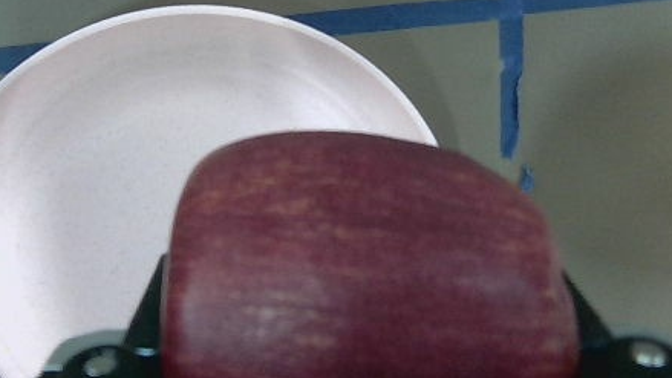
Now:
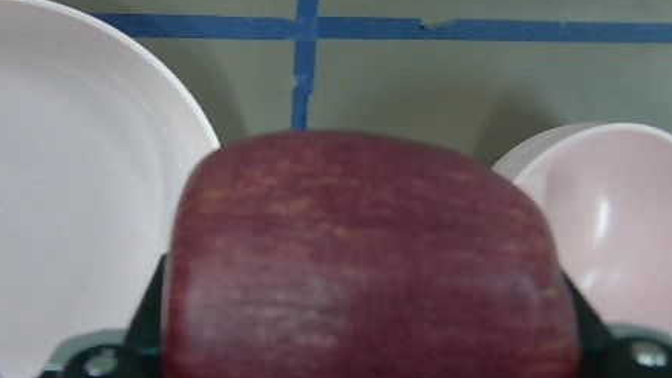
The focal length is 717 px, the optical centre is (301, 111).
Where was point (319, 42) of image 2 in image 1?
[526, 18]
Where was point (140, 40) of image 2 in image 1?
[340, 38]
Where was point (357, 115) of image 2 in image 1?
[573, 94]
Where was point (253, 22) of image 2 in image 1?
[452, 4]
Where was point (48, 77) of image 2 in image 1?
[244, 88]
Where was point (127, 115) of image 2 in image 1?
[329, 120]
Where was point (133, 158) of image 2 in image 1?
hidden
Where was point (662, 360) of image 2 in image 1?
on the gripper
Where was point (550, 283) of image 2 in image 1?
on the gripper
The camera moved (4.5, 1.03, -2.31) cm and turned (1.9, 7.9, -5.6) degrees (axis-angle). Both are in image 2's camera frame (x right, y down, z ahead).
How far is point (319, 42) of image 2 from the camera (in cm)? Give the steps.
Same point in image 1: (526, 18)
Lens distortion: small
Without the rotation = (526, 18) rotated by (-1.9, -7.9, 5.6) degrees = (427, 62)
Parallax in x = 427 − 319 = 108 px
Pixels from centre = 427 − 301 = 126 px
Depth = (focal length × move right − pixels from centre × move ahead) / parallax = (717 × 4.5 − 126 × (-2.31)) / 108 = (3226.5 − (-291.06)) / 108 = 3517.56 / 108 = 32.6 cm
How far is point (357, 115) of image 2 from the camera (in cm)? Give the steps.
Same point in image 1: (573, 94)
Lens distortion: small
Without the rotation = (573, 94) rotated by (-1.9, -7.9, 5.6) degrees = (464, 139)
Parallax in x = 464 − 357 = 107 px
Pixels from centre = 464 − 301 = 163 px
Depth = (focal length × move right − pixels from centre × move ahead) / parallax = (717 × 4.5 − 163 × (-2.31)) / 107 = (3226.5 − (-376.53)) / 107 = 3603.03 / 107 = 33.7 cm
